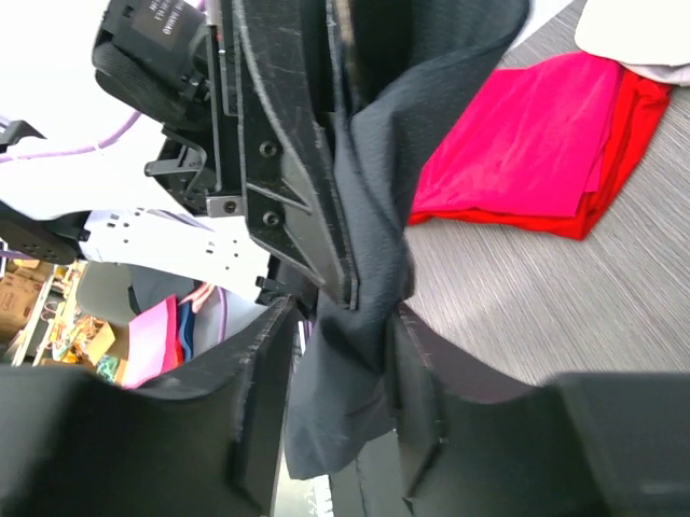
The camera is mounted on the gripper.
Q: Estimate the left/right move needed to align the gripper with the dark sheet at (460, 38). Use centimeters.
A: My estimate is 2.8 cm to the right.
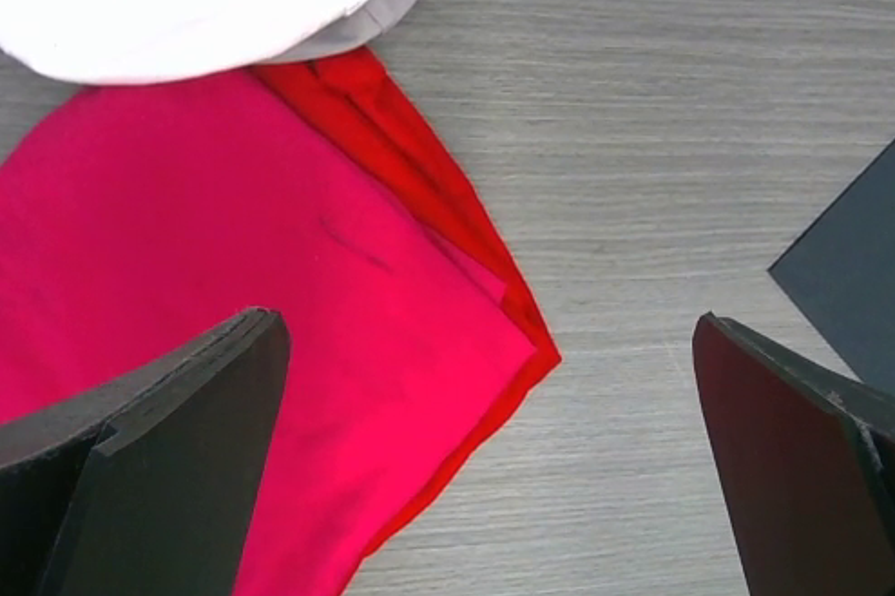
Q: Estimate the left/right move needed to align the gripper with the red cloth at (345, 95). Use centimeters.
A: My estimate is 6.6 cm to the left.
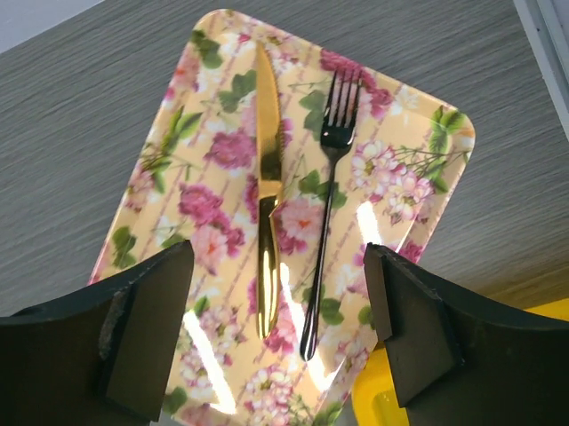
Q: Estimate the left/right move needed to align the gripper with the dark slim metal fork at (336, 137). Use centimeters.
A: My estimate is 3.9 cm to the right.
